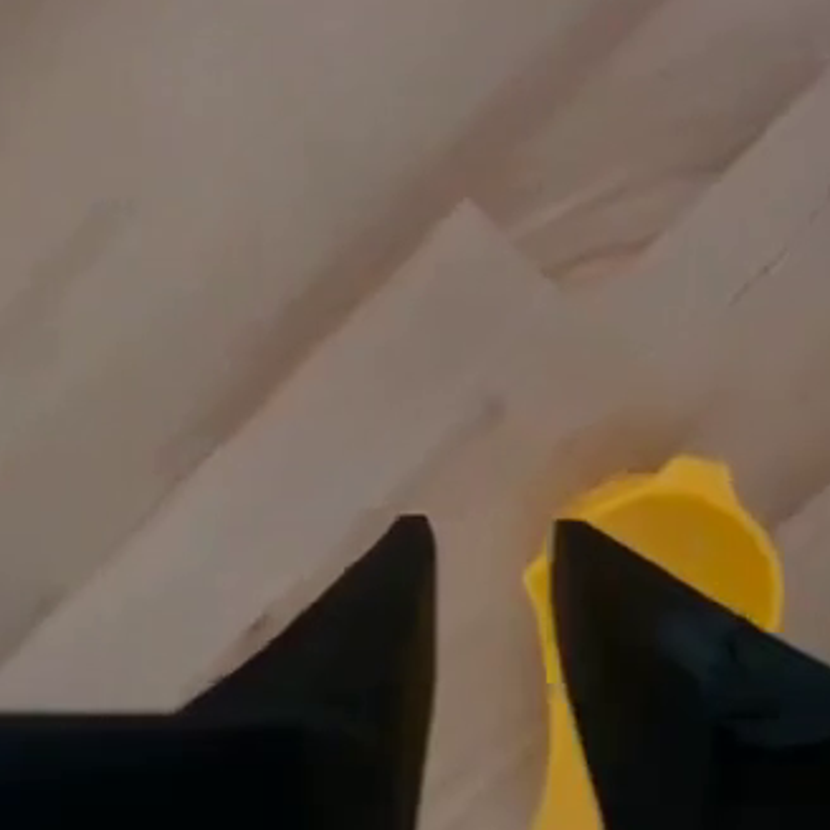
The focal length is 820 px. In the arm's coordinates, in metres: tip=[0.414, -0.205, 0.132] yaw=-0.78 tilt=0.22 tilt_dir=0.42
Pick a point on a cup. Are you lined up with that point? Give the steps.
Cup: pixel (684, 542)
Where the gripper would land: (428, 416)
Error right in the picture ≈ 0.070 m
Error up in the picture ≈ -0.032 m
Picture right, in the arm's axes = (cos(yaw), sin(yaw)) = (cos(-0.78), sin(-0.78)) = (0.711, -0.703)
Picture up, in the arm's axes = (-sin(yaw), cos(yaw)) = (0.703, 0.711)
Move = error right × picture right + error up × picture up = 0.070 × (0.711, -0.703) + (-0.032) × (0.703, 0.711) = (0.027, -0.072) m
Goal = tip + move = (0.414, -0.205) + (0.027, -0.072) = (0.441, -0.277) m
Length of the move = √(0.027² + (-0.072)²) = 0.077 m
Lined up (within 0.02 m)? 0.077 ≥ 0.02, so no
